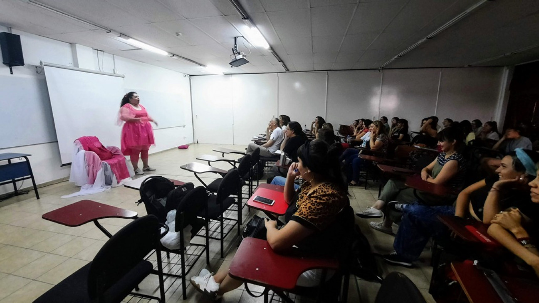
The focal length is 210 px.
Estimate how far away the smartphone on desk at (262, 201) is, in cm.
179.9
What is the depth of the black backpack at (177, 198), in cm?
184.9
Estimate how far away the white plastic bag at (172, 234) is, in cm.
166.3
